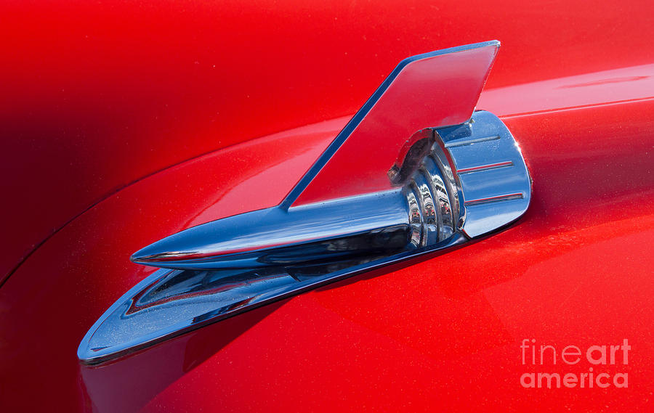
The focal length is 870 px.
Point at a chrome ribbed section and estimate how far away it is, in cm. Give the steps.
Position in the image: (432, 200)
Opposite edges: (431, 244), (434, 144)
Span in the image = √((434 - 431)² + (244 - 144)²) = 100 px
Real span ≈ 6.2 cm
Depth = focal length × real span / span in the image = 870 × 6.2 / 100 = 53.9 cm
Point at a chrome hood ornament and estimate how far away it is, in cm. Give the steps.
Position in the image: (339, 208)
Opposite edges: (78, 353), (499, 121)
Span in the image = √((499 - 78)² + (353 - 121)²) = 481 px
Real span ≈ 29.2 cm
Depth = focal length × real span / span in the image = 870 × 29.2 / 481 = 52.8 cm
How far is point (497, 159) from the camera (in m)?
0.529
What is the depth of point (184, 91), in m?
0.679
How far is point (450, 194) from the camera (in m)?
0.522
